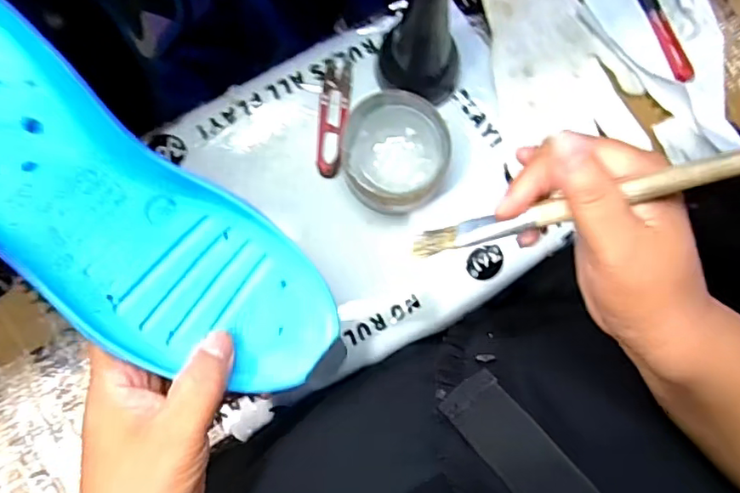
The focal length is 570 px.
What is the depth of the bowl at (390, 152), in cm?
45.0
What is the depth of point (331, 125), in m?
0.457
